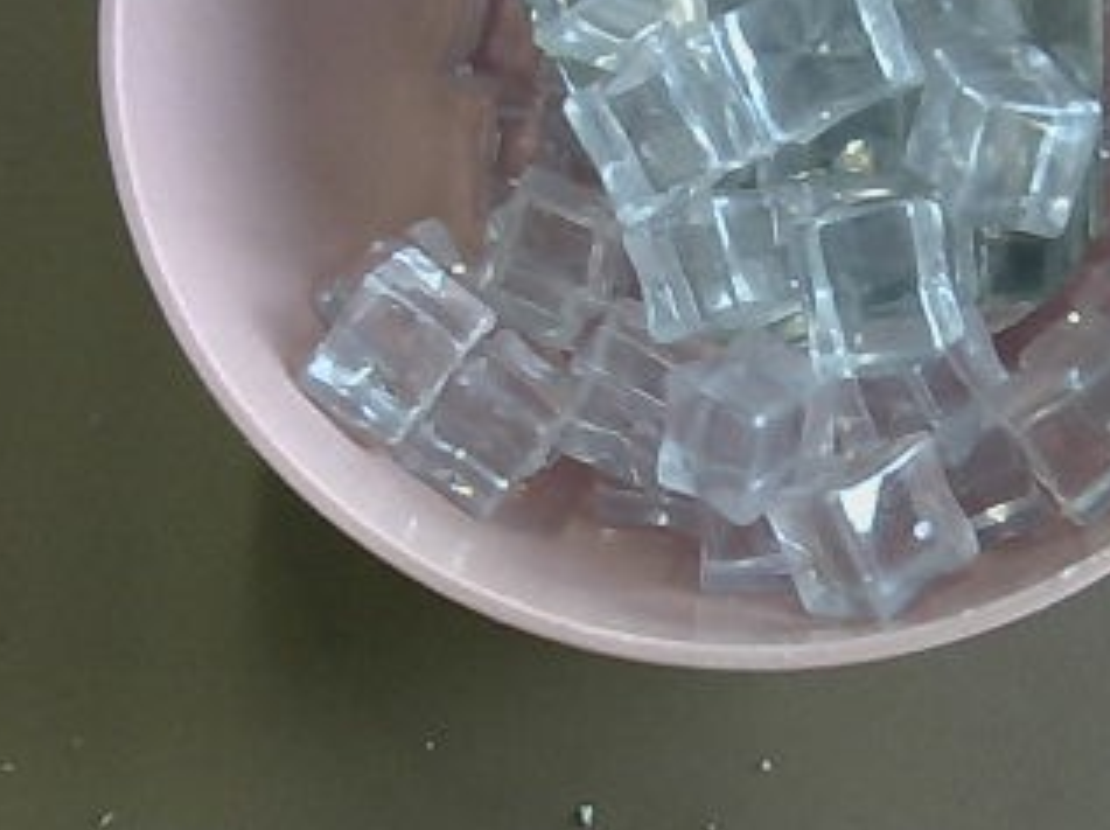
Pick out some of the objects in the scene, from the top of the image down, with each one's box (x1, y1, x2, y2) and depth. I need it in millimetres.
- clear ice cube: [564, 25, 767, 224]; 254 mm
- clear ice cube: [907, 42, 1099, 238]; 246 mm
- clear ice cube: [476, 168, 627, 350]; 286 mm
- clear ice cube: [623, 189, 802, 343]; 256 mm
- clear ice cube: [798, 196, 973, 375]; 248 mm
- clear ice cube: [301, 242, 497, 445]; 274 mm
- clear ice cube: [560, 301, 672, 490]; 279 mm
- clear ice cube: [392, 329, 571, 518]; 279 mm
- clear ice cube: [658, 333, 816, 525]; 257 mm
- clear ice cube: [767, 438, 980, 620]; 254 mm

